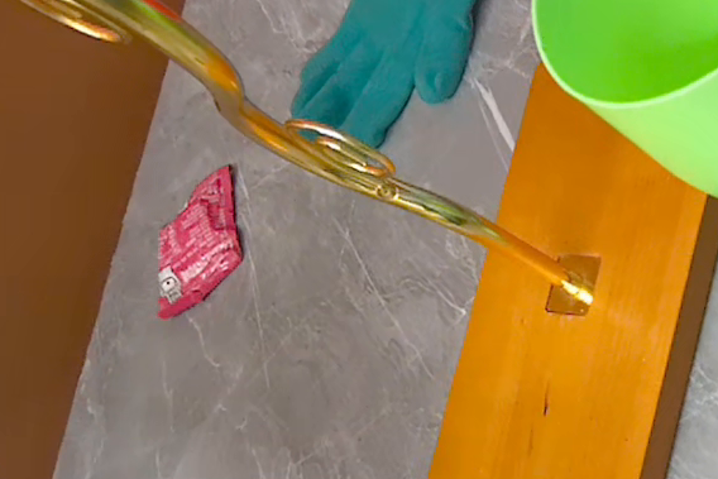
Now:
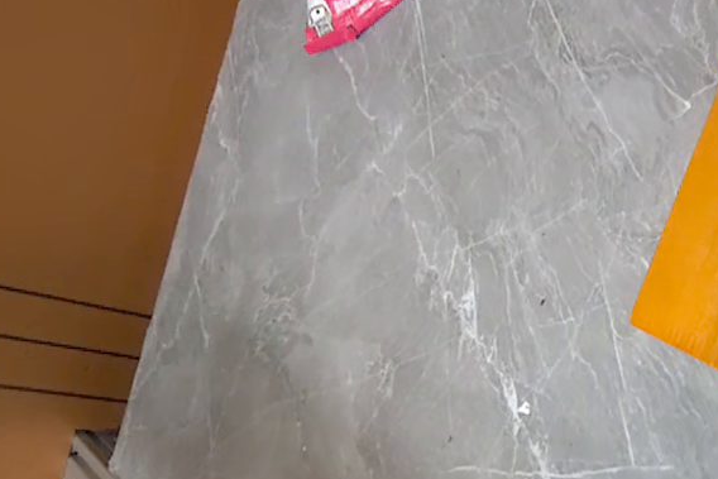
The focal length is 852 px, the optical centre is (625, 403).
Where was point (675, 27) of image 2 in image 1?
[449, 252]
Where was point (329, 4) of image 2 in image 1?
[177, 275]
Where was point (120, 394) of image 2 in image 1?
out of view
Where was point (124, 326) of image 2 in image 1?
out of view
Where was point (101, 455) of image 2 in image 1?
out of view
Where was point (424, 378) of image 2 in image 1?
out of view
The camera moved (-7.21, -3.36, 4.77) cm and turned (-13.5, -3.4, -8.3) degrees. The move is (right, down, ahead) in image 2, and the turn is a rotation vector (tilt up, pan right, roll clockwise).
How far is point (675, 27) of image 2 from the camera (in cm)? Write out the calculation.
Same point in image 1: (449, 252)
Lens distortion: small, but non-square pixels can throw off triangulation
Estimated depth ≈ 39.0 cm
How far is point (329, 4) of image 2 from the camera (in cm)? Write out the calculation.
Same point in image 1: (177, 275)
Lens distortion: small, but non-square pixels can throw off triangulation
Estimated depth ≈ 53.5 cm
